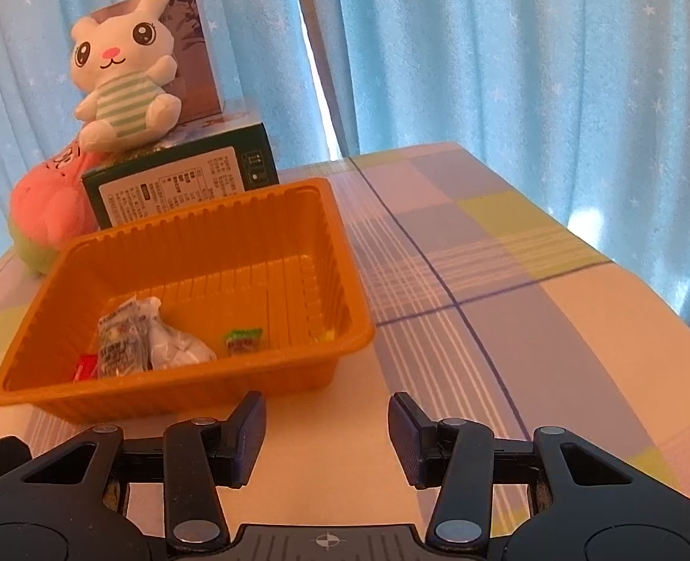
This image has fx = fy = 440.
1. What's the length of the vector from the surface at (119, 395) to the surface at (616, 97)? Measure in mm.
About 848 mm
2. farther from camera: the surface at (656, 117) or the surface at (111, 289)?
The surface at (656, 117)
3. please estimate depth for the surface at (405, 97)
Measure in mm.
About 720 mm
4. Answer this for the image: the surface at (119, 395) closer to the camera than the surface at (487, 350)?
Yes
5. distance from camera to the surface at (246, 42)? Measure in mm.
About 613 mm
6. depth from camera for the surface at (616, 97)
Measure in mm.
About 648 mm
